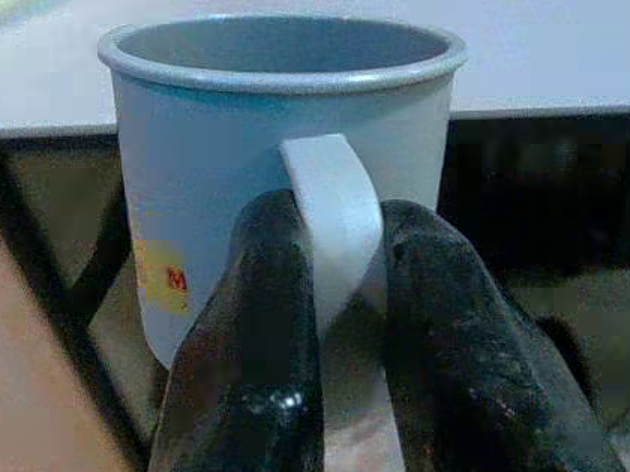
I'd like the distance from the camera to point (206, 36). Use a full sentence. By my estimate, point (206, 36) is 14.8 centimeters from the camera.
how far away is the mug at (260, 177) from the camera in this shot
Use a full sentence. Along the camera's viewing axis, the mug at (260, 177) is 10.3 centimeters out.
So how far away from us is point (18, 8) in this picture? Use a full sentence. Seen from the camera, point (18, 8) lies at a depth of 53.5 centimeters.
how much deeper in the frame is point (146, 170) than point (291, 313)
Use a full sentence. The distance from the camera to point (146, 170) exceeds that to point (291, 313) by 5.5 centimeters.
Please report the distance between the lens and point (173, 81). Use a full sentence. The depth of point (173, 81) is 10.0 centimeters.
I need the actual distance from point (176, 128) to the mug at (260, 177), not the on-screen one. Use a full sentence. A straight line from point (176, 128) to the mug at (260, 177) would be 1.8 centimeters long.
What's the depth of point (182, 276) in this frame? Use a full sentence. The distance from the camera to point (182, 276) is 12.5 centimeters.
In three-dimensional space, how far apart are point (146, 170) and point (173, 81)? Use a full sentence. Measured point to point, point (146, 170) and point (173, 81) are 2.5 centimeters apart.
